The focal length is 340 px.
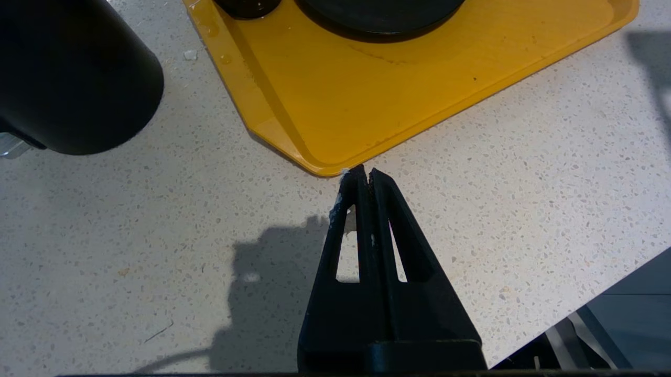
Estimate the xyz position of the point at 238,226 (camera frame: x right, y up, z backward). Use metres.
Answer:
(-0.082, -0.029, -0.292)

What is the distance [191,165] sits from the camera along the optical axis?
1.015 feet

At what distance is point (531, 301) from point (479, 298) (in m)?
0.042

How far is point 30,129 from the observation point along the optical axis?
27.2 cm

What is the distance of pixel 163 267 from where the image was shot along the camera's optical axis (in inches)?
11.12

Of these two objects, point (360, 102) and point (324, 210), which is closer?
point (324, 210)

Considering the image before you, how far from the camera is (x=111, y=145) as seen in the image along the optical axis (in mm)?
312

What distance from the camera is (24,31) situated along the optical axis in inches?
8.26

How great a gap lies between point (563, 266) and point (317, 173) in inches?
8.53

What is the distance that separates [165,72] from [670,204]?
479 millimetres

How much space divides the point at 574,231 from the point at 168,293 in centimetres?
34.2

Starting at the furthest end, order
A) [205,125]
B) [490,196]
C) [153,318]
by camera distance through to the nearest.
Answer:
1. [205,125]
2. [490,196]
3. [153,318]

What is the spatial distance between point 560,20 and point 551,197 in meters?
0.197

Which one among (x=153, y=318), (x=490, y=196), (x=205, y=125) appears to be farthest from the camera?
(x=205, y=125)

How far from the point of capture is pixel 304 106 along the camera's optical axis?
0.321 m

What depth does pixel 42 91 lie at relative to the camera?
24.1cm

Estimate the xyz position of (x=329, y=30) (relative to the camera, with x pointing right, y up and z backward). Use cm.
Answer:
(-0.5, 16.5, -34.6)

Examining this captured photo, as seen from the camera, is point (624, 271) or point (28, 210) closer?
point (624, 271)

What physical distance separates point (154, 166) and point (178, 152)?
2.5 cm

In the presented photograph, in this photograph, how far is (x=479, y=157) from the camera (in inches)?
12.12

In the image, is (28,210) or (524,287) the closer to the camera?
(524,287)

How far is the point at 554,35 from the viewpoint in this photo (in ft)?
1.130

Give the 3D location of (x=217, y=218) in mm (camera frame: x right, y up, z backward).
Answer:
(-102, -22, -295)
